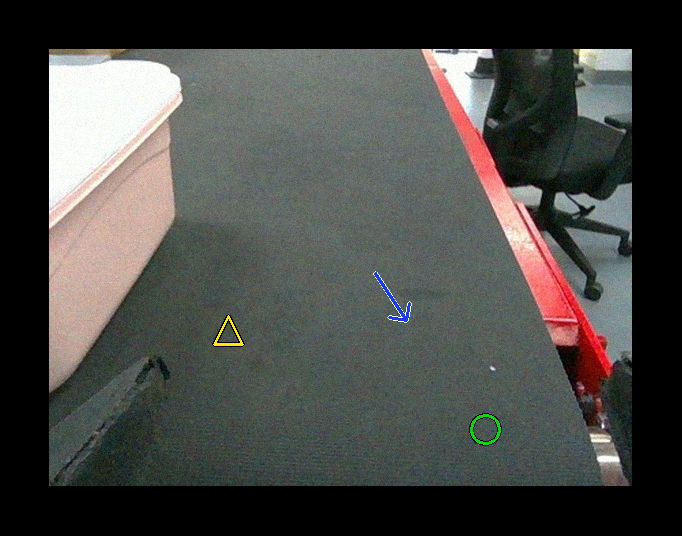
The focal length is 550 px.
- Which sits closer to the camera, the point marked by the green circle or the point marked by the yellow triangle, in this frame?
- The point marked by the green circle.
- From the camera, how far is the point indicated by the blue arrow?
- 17.9 inches.
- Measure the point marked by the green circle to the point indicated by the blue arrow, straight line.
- 4.6 inches.
